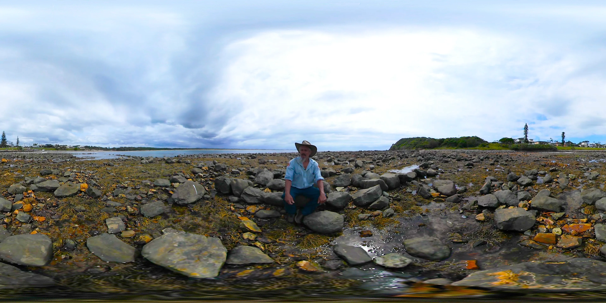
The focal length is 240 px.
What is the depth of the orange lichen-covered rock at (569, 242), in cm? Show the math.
Opposite edges: (558, 241), (581, 242)
Physical size: about 37.1 cm
Size in pixels = sqrt((581 - 558)^2 + (242 - 241)^2) = 23 px
Distance = focal length * physical size / size in pixels = 240 * 37.1 / 23 = 387.1 cm
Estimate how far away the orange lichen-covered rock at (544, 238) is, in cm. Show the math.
Opposite edges: (533, 238), (556, 239)
Physical size: about 37.1 cm
Size in pixels = sqrt((556 - 533)^2 + (239 - 238)^2) = 23 px
Distance = focal length * physical size / size in pixels = 240 * 37.1 / 23 = 387.1 cm
